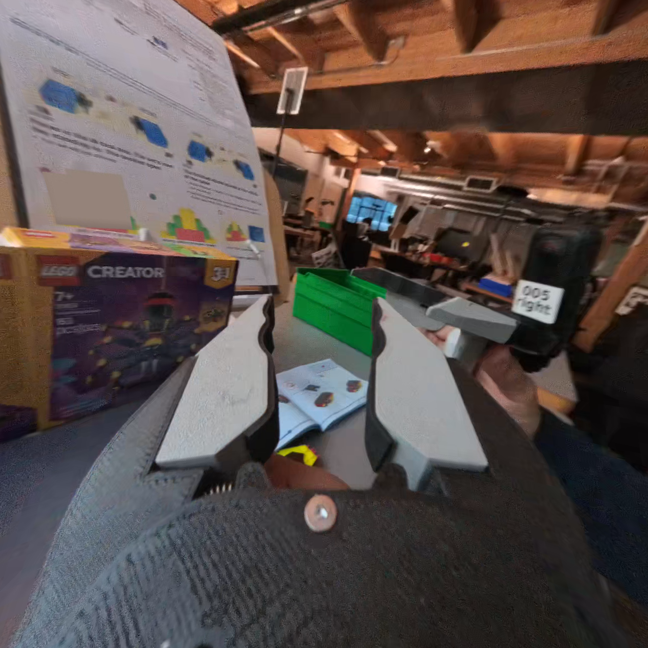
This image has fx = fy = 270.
From the camera's point of view, which is nearer: the green bin near column 333, row 308 or the grey table near column 336, row 452?
=> The grey table is in front.
Which is the far one, the open instruction booklet near column 319, row 392 or the Lego set box near column 115, row 333?
=> The open instruction booklet.
The spot at column 608, row 556 is how far from the camera?
=> Around 22.1 centimetres.
I'd like the distance from the camera to the large printed board near column 133, row 140.
=> About 29.6 centimetres from the camera.
What's the range from the camera to the spot at column 450, row 276?
=> Its depth is about 453.8 centimetres.
